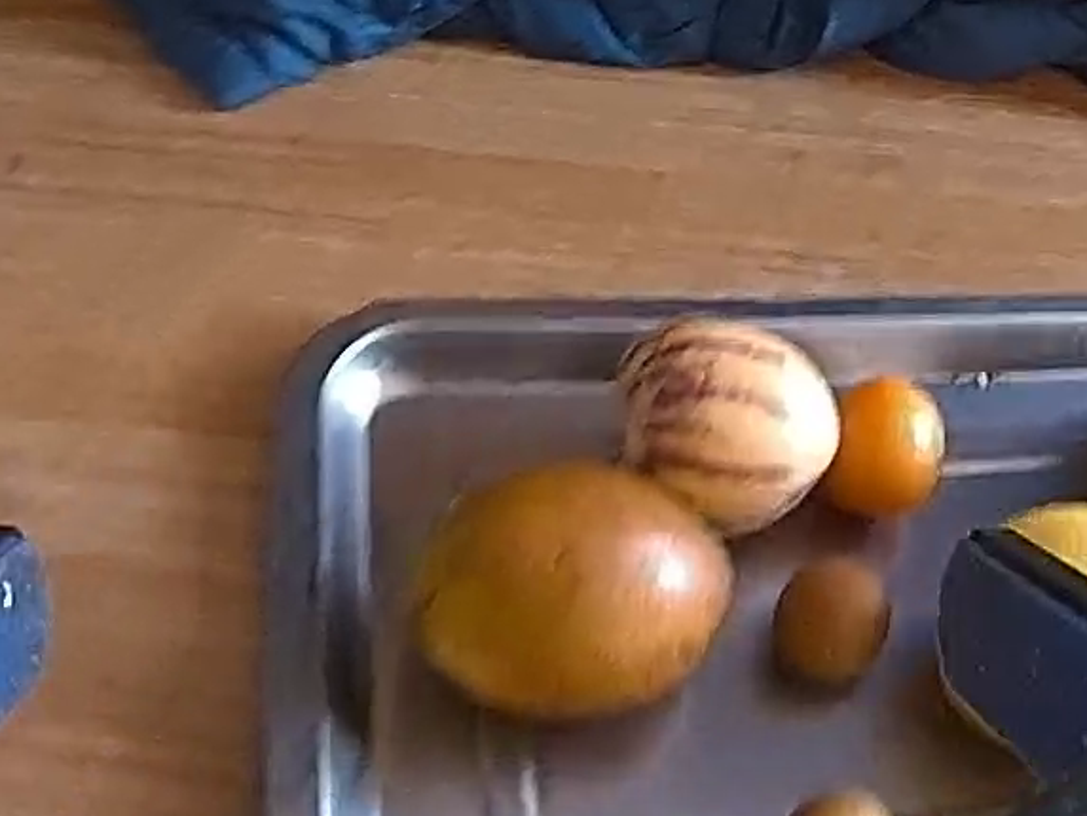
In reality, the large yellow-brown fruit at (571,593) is 0.061 metres wide.
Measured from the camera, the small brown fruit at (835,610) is 0.302 metres away.
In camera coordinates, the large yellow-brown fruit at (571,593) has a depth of 0.270 metres.
